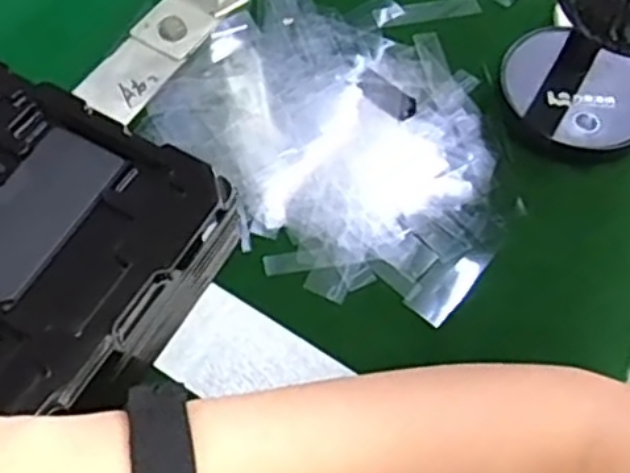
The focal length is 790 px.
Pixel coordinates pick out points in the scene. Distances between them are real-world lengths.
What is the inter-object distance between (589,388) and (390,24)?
27.1cm

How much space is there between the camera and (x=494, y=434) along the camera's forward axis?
0.31 metres

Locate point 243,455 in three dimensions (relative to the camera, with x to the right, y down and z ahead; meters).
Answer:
(-0.026, 0.077, 0.285)

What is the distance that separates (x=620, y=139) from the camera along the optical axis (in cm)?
45.2

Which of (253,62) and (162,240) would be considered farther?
(253,62)

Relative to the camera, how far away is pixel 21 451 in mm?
281

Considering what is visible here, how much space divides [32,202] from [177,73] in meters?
0.14

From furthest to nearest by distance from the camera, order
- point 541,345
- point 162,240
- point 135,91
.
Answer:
point 135,91, point 541,345, point 162,240

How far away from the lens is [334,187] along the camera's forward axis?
1.432 feet

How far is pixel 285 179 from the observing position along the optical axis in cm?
43.6

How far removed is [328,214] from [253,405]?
0.491ft

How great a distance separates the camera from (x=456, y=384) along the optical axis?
0.32 metres

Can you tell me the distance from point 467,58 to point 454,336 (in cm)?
18.5

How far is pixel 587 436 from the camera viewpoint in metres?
0.31

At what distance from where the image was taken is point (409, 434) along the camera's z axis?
306 mm

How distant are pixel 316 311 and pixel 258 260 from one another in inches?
1.62

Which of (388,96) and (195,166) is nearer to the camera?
(195,166)

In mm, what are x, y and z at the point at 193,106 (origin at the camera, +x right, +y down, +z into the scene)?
(-71, -77, 457)

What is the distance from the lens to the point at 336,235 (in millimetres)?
425

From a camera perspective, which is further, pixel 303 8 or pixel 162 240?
pixel 303 8

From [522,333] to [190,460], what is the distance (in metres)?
0.20

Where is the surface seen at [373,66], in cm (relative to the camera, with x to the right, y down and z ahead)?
(3.6, -10.5, 48.1)

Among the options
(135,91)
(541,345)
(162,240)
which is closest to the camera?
(162,240)
